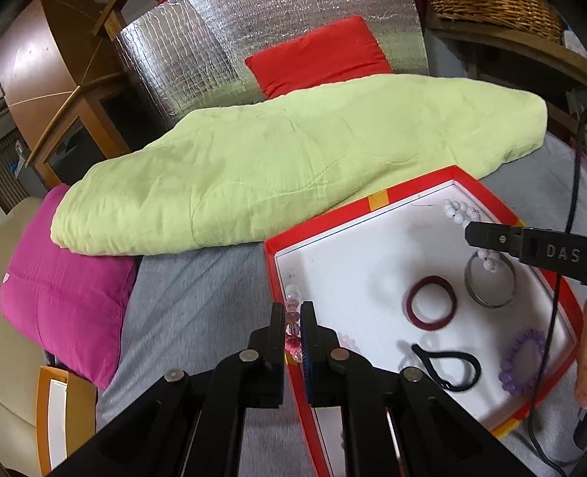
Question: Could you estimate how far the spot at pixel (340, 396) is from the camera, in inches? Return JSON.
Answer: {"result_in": 2.5}

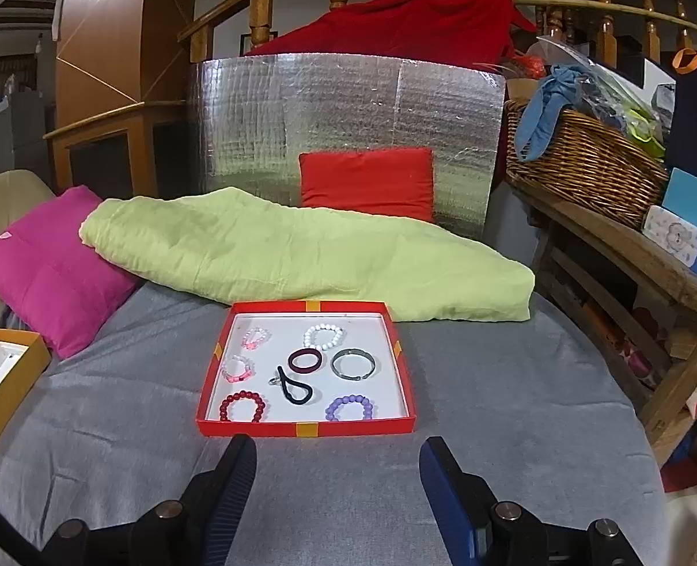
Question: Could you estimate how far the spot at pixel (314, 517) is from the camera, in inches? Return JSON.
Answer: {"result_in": 11.6}

